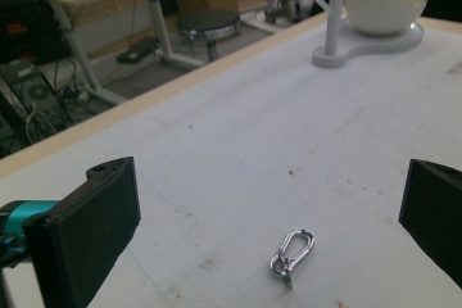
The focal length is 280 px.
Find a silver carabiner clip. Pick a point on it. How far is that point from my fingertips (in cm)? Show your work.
Where the fingertips would meet: pixel (266, 169), depth ≈ 11.2 cm
Silver carabiner clip: pixel (284, 263), depth ≈ 22.2 cm
Ahead = object depth − fingertip depth = 22.2 − 11.2 = 11.0 cm
Right of the fingertips ≈ 2.5 cm
Down from the fingertips ≈ 8.2 cm
Total distance = √(ahead² + right² + down²) = √(11.0² + 2.5² + 8.2²) = 13.9 cm
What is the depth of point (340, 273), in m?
0.21
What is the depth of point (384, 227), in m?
0.24
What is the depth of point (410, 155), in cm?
30.2
